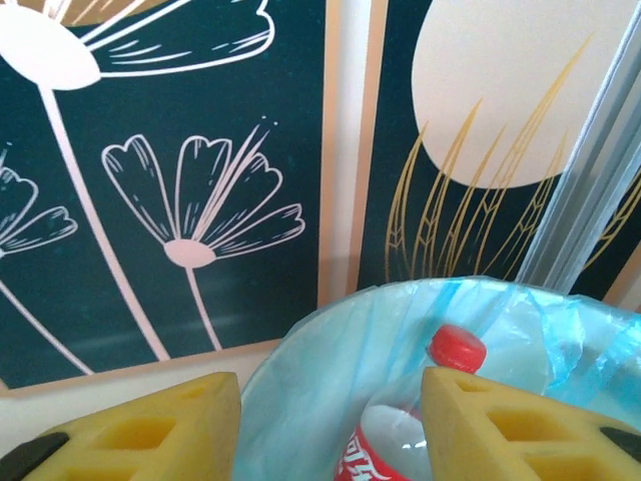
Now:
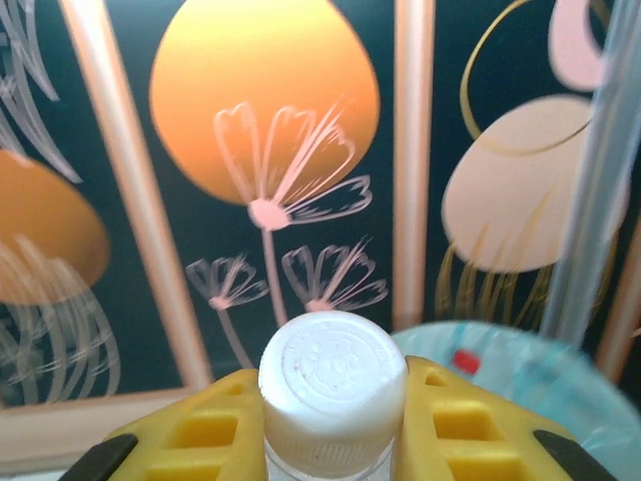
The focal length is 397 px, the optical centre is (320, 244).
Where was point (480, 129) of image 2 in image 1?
out of view
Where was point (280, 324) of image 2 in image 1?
[121, 284]
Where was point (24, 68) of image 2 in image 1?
out of view
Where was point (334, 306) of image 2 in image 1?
[214, 248]
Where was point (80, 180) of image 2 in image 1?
out of view
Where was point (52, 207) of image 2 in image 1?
out of view
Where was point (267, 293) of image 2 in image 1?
[81, 229]
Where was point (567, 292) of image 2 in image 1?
[569, 218]
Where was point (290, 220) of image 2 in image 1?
[101, 70]
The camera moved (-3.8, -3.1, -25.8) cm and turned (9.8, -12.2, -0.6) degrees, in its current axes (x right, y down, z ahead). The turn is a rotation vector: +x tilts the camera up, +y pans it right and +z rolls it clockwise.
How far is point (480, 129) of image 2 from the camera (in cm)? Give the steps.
Match in image 1: out of view, so can't triangulate
Depth by eye ≈ 49.8 cm
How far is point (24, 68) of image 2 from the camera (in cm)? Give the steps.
Match in image 1: out of view, so can't triangulate
Depth by eye ≈ 43.0 cm
